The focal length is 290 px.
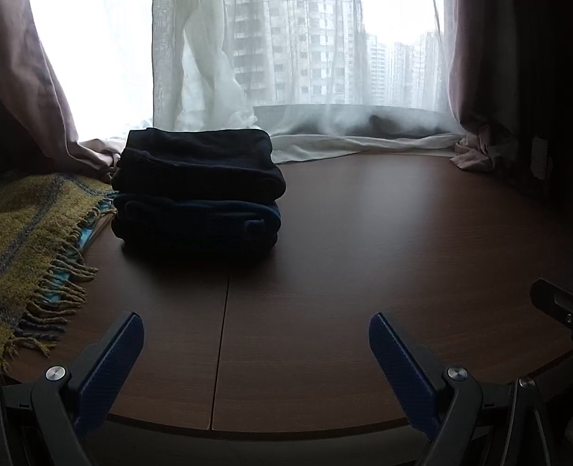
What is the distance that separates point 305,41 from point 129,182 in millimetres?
574

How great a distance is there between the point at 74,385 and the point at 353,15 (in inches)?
32.83

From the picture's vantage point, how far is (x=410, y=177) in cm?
63.9

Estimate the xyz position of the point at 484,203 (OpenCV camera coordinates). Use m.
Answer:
(0.471, -0.069, 0.553)

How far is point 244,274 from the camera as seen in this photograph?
40.0 cm

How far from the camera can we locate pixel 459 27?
48.3 centimetres

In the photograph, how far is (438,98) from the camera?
0.735 meters

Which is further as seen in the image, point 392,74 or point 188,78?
point 392,74

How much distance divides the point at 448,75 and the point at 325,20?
1.281 feet

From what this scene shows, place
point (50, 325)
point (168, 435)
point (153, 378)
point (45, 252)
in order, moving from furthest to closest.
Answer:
point (45, 252) → point (50, 325) → point (153, 378) → point (168, 435)

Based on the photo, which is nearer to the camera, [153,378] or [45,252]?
[153,378]

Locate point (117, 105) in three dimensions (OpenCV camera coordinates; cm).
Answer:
(-48.0, -37.3, 65.9)

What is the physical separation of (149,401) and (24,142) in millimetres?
765

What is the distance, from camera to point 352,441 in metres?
0.236

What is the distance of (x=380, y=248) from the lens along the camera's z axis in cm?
44.0

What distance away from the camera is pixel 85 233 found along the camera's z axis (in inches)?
17.89

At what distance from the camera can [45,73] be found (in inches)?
17.84

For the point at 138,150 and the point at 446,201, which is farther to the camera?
the point at 446,201

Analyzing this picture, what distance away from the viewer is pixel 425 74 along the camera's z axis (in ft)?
2.247

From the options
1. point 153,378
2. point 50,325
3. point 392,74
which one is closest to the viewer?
point 153,378

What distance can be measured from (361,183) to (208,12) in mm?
545

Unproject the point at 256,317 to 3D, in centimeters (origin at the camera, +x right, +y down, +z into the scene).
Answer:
(-3.7, 10.5, 34.5)

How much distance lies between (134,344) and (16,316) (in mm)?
431
